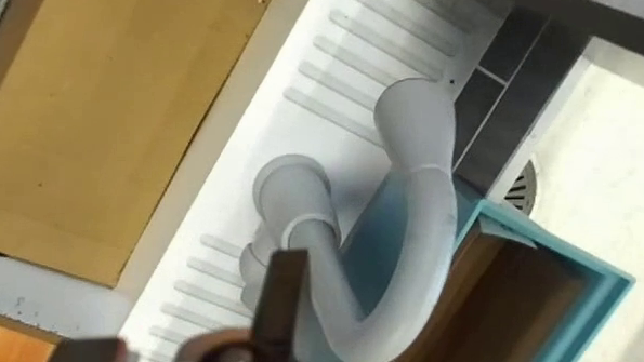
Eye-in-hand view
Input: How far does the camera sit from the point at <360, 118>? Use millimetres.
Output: 521
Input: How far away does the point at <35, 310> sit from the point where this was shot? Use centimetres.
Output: 56.6
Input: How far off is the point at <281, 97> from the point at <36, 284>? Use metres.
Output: 0.238
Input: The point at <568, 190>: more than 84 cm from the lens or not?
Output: yes
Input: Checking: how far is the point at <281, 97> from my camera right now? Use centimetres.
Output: 50.7
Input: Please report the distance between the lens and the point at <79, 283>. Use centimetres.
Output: 62.7
